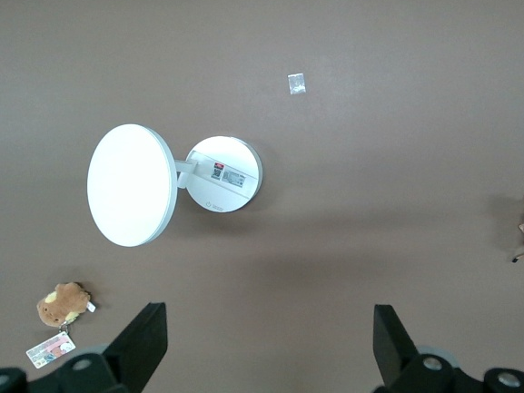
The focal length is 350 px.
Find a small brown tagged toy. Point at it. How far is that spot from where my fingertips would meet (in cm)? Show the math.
Where the fingertips would meet: at (271, 312), depth ≈ 16.4 cm
Small brown tagged toy: at (61, 307), depth ≈ 57.8 cm
Forward = object depth - fingertip depth = 57.8 - 16.4 = 41.4 cm
Right of the fingertips ≈ -37.4 cm
Down from the fingertips ≈ 15.0 cm
Total distance = √(forward² + right² + down²) = √(41.4² + (-37.4)² + 15.0²) = 57.8 cm
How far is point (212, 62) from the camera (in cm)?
54.9
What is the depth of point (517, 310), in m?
0.558
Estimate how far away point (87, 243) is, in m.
0.597
